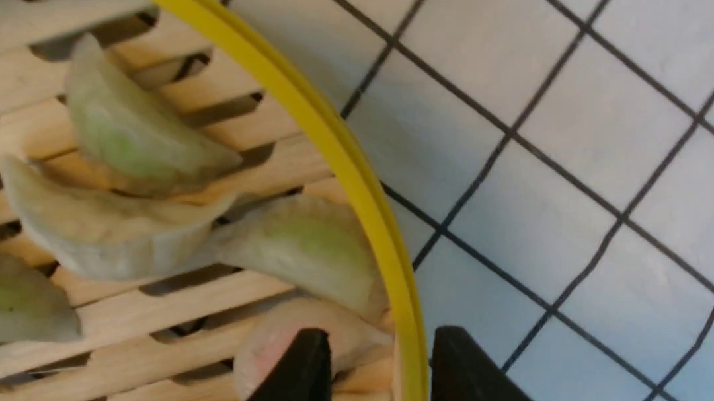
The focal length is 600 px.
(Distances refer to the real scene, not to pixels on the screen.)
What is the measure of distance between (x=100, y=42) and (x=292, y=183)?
0.064 metres

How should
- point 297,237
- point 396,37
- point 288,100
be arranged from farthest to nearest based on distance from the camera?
point 396,37 → point 297,237 → point 288,100

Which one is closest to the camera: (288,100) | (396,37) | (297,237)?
(288,100)

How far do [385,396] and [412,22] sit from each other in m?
0.115

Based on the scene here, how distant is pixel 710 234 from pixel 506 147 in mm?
78

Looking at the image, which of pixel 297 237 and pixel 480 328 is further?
pixel 480 328

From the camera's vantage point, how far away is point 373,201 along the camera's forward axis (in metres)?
0.148

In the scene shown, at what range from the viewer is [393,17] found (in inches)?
7.46

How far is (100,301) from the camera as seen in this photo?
175 mm

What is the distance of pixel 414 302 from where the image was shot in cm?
15.7

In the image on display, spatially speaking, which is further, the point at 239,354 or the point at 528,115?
the point at 528,115

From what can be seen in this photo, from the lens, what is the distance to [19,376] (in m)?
0.181

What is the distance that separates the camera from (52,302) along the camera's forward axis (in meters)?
0.171

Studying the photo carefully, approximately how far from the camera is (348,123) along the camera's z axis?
195 mm

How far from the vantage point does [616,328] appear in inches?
8.26

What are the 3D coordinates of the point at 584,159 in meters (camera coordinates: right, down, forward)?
(0.076, -0.014, 0.200)

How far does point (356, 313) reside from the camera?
17.4 cm

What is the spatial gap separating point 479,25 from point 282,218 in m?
0.088

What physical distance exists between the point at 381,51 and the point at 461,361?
0.119m

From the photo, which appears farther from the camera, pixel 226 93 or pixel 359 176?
pixel 226 93

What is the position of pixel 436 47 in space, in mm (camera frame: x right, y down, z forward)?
(25, -49, 192)

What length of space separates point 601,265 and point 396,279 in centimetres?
9.1

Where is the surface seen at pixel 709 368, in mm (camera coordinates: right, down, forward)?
(126, 60, 214)
